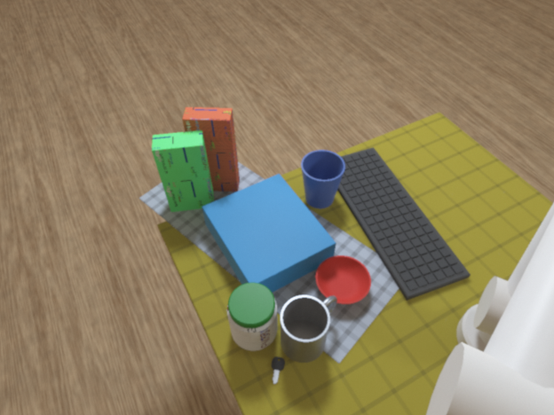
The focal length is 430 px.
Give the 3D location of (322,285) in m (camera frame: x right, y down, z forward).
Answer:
(0.081, 0.137, 0.754)

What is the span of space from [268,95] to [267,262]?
5.650ft

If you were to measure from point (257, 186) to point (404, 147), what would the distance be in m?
0.384

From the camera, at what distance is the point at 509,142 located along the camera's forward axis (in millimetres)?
2054

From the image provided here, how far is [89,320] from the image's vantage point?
4.875 ft

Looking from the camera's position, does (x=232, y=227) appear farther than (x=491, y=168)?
No

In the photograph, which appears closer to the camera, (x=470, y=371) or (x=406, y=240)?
(x=470, y=371)

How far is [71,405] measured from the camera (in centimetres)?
131.0

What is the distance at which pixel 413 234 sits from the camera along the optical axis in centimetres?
81.7

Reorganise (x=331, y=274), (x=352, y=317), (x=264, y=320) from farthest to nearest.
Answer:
(x=331, y=274), (x=352, y=317), (x=264, y=320)

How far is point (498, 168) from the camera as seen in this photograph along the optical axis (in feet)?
3.115

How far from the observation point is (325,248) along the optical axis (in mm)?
747

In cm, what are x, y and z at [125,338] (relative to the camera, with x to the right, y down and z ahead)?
(-51.4, 44.5, 144.5)

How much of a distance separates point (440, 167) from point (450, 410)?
0.739 m

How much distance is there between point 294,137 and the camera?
2.087 m

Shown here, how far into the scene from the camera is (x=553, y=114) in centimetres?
218.3

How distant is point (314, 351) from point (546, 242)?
0.372m
